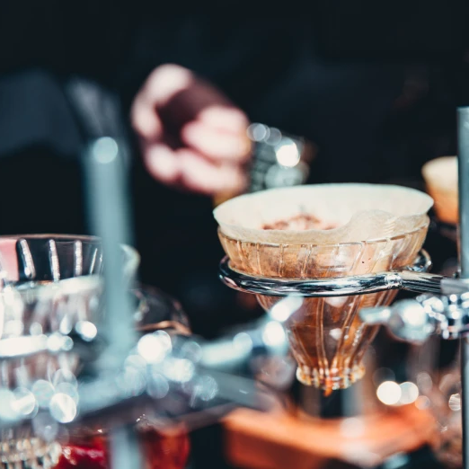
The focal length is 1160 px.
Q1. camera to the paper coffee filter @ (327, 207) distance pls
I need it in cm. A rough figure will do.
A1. 69 cm

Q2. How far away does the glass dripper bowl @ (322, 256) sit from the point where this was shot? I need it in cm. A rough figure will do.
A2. 61 cm

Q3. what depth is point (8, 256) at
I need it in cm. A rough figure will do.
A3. 64 cm

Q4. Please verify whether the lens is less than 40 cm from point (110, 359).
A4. nope

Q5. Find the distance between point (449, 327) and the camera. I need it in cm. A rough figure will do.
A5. 56 cm

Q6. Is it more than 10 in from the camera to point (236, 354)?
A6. yep

